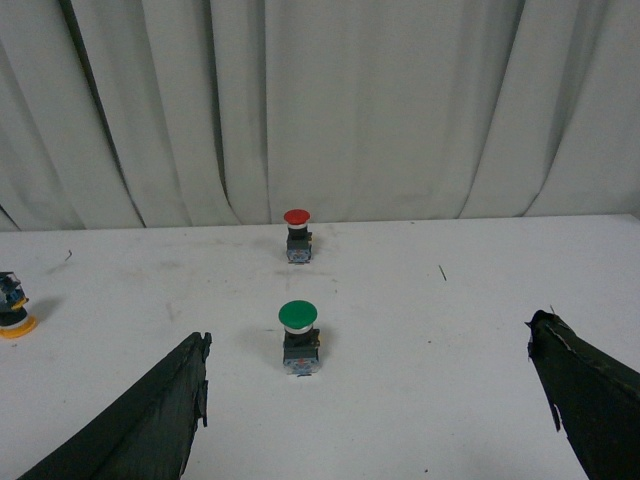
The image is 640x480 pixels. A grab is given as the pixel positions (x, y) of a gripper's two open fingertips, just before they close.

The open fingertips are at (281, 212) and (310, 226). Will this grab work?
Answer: No

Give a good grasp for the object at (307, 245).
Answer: [[278, 233], [316, 231]]

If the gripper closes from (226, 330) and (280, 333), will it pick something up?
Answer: No

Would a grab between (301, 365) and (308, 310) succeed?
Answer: Yes

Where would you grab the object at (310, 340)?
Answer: [[271, 334], [327, 336]]

